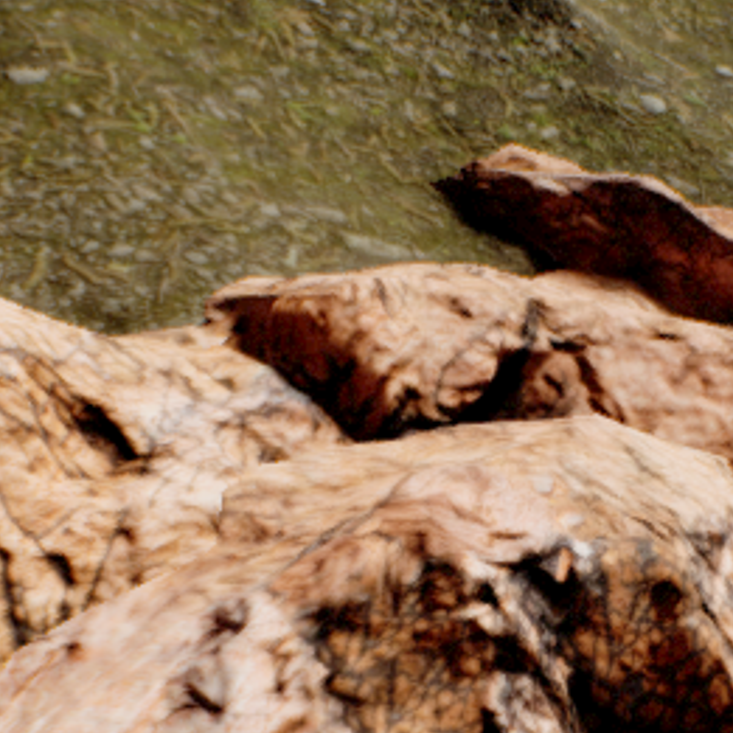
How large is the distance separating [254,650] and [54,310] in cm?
1393

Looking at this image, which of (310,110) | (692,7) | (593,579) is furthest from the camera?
(692,7)

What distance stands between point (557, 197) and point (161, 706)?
76.6ft

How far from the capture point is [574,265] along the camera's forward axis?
102 feet

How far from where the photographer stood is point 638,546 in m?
15.0

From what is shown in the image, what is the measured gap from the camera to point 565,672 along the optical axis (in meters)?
14.4

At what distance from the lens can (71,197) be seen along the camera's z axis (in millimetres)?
28908

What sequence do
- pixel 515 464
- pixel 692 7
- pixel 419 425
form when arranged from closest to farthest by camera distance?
pixel 515 464 → pixel 419 425 → pixel 692 7

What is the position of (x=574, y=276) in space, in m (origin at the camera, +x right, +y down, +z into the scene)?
(7.14, -2.97, 30.59)

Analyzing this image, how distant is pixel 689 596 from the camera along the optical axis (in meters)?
15.1

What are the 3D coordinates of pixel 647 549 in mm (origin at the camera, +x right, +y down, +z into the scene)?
(4957, 3202, 15040)

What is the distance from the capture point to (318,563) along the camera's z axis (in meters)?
16.0

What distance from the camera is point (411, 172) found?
3421 cm

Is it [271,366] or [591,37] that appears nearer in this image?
[271,366]

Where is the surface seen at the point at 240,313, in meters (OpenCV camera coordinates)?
(-3.08, -1.20, 25.50)

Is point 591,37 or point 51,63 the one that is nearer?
point 51,63

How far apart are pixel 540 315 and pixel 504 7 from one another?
22654 mm

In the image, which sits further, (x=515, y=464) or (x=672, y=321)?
(x=672, y=321)

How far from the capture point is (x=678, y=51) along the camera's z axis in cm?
4354

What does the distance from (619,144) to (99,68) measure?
61.4ft

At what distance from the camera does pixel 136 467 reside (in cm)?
2029

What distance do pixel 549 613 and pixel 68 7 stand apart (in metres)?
30.4

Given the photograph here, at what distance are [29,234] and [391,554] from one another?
1677cm
